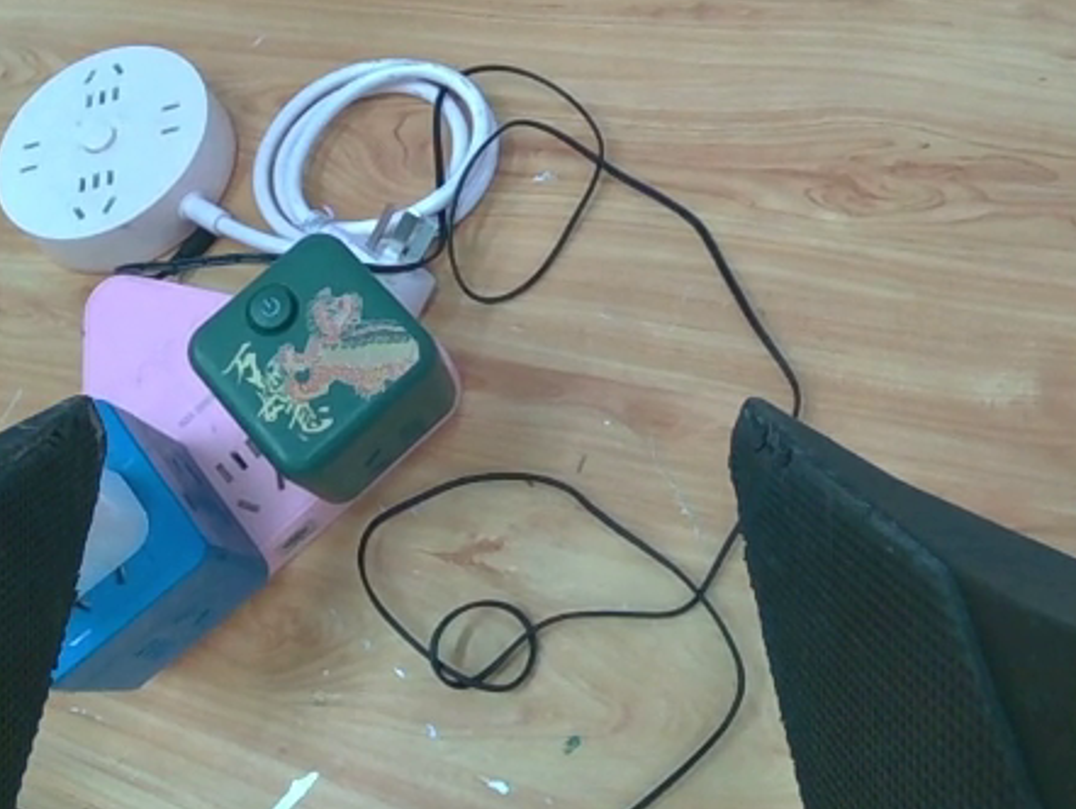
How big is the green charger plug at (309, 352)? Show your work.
Actual size ≈ 7.0 cm
Opposite edges: (251, 284), (400, 458)
Size in pixels = √((400 - 251)² + (458 - 284)²) = 229 px
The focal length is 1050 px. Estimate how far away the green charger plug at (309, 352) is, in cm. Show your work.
Distance from the camera = focal length × actual size / size in pixels = 1050 × 7.0 / 229 = 32.1 cm
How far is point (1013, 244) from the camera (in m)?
0.353
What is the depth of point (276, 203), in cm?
43.2
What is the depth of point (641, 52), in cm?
43.1
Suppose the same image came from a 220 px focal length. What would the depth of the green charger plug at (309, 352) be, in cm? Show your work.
Distance from the camera = focal length × actual size / size in pixels = 220 × 7.0 / 229 = 6.7 cm
